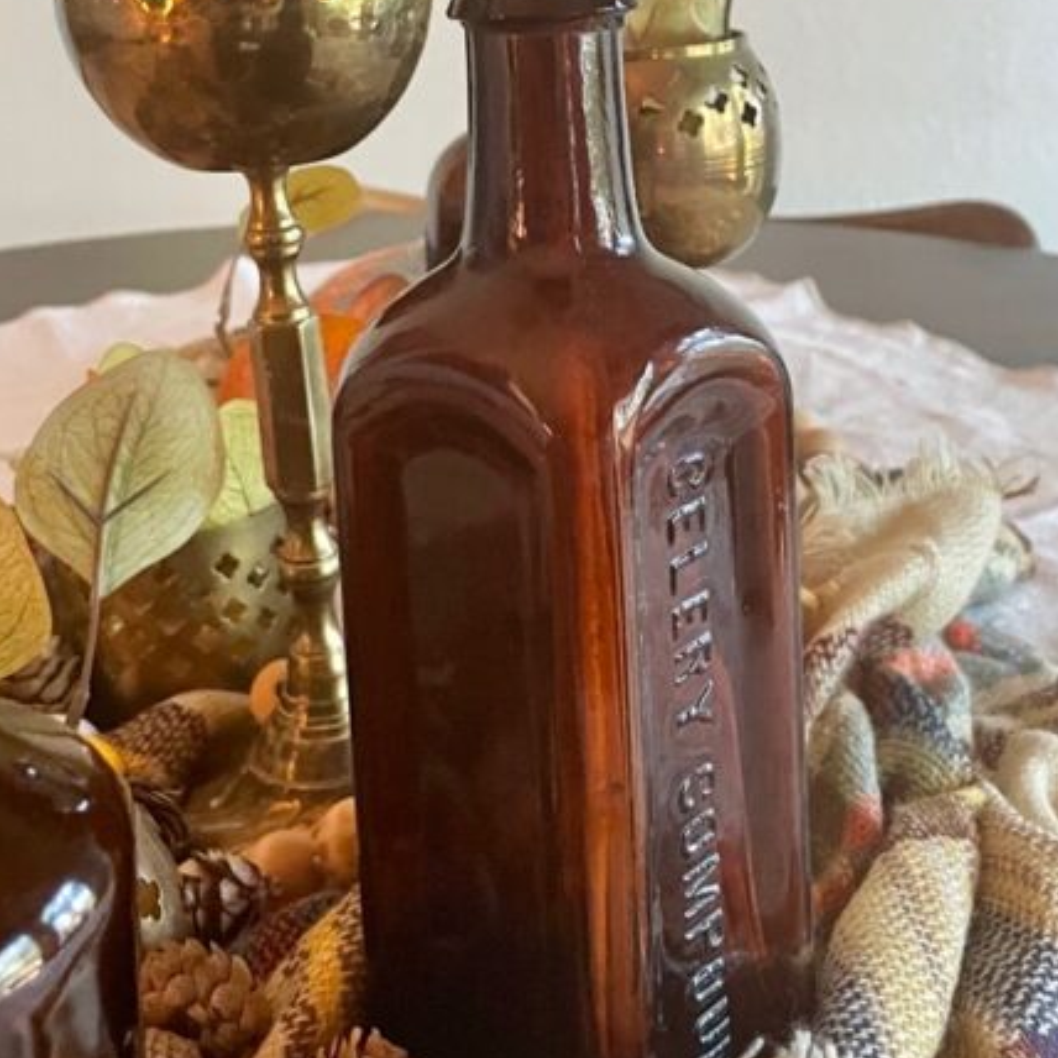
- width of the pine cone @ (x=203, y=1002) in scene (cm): 2.6
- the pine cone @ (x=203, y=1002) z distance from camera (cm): 55.1
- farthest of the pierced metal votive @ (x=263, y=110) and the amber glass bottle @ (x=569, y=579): pierced metal votive
